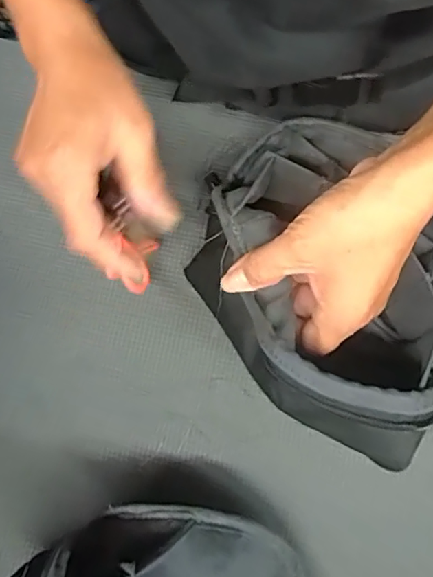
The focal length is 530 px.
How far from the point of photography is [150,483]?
354mm

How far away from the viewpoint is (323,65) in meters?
0.27

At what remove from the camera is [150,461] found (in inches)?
14.03

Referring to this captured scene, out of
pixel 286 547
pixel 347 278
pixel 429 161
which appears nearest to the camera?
pixel 429 161

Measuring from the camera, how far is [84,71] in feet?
0.82

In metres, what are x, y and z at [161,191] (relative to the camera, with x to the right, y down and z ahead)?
(-0.028, -0.051, 0.268)

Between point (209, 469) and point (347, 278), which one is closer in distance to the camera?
point (347, 278)

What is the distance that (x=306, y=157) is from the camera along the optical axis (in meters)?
0.33

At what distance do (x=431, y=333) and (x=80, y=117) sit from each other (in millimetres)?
212

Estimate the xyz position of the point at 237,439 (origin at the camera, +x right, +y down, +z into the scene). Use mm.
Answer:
(13, 95, 360)

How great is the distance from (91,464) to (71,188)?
0.625 ft

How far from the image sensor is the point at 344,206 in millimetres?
242

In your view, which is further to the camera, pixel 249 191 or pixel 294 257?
pixel 249 191

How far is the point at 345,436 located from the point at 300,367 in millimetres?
42

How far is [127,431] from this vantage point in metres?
0.36

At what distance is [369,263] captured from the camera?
24.8 centimetres

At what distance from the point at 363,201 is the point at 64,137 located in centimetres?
14.5

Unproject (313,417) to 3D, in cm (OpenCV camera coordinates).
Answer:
(4.7, 6.1, 27.0)

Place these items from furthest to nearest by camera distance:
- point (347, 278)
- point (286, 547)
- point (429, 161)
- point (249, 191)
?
point (286, 547), point (249, 191), point (347, 278), point (429, 161)

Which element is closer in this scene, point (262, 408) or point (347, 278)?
point (347, 278)

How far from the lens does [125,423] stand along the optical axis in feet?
1.18
